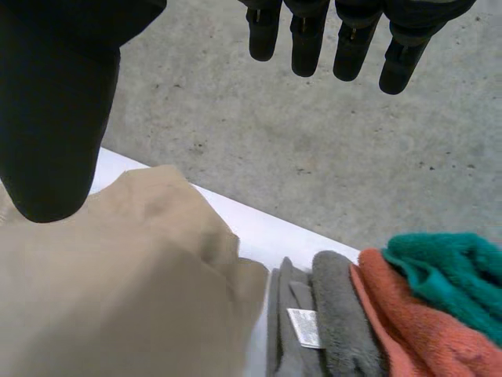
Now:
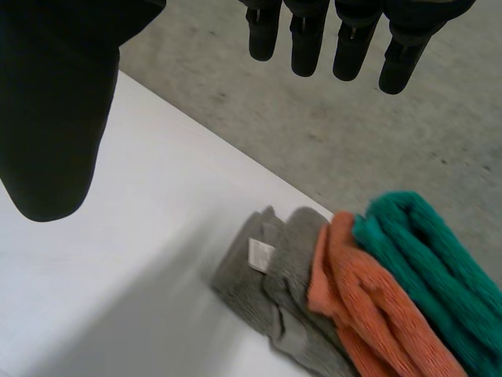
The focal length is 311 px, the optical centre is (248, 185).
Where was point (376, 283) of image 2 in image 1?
[476, 352]
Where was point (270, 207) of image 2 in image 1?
[286, 259]
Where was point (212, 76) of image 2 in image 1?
[186, 128]
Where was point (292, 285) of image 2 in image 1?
[364, 363]
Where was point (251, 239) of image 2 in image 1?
[289, 310]
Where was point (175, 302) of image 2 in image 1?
out of view
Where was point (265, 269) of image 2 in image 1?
[319, 344]
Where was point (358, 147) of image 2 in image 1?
[347, 171]
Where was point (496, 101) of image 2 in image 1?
[465, 104]
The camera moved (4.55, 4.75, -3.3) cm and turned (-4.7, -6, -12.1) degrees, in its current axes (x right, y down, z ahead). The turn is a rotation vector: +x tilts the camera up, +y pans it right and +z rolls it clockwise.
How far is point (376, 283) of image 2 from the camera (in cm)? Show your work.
Same point in image 1: (476, 352)
Lens distortion: small
Corrected for the turn = (476, 352) rotated by (4.7, 6, 12.1) degrees = (477, 380)
Disparity in x = 477 − 376 = 101 px
Pixels from centre = 477 − 248 = 229 px
Depth = (focal length × move right − pixels from centre × move ahead) ÷ disparity = (311 × 4.55 − 229 × (-3.3)) ÷ 101 = (1415.05 − (-755.7)) ÷ 101 = 2170.75 ÷ 101 = 21.5 cm
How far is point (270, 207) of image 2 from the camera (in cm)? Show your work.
Same point in image 1: (286, 259)
Lens distortion: small
Corrected for the turn = (286, 259) rotated by (4.7, 6, 12.1) degrees = (305, 243)
Disparity in y = 243 − 207 = 36 px
Pixels from centre = 243 − 185 = 58 px
Depth = (focal length × move down − pixels from centre × move ahead) ÷ disparity = (311 × 4.75 − 58 × (-3.3)) ÷ 36 = (1477.25 − (-191.4)) ÷ 36 = 1668.65 ÷ 36 = 46.4 cm
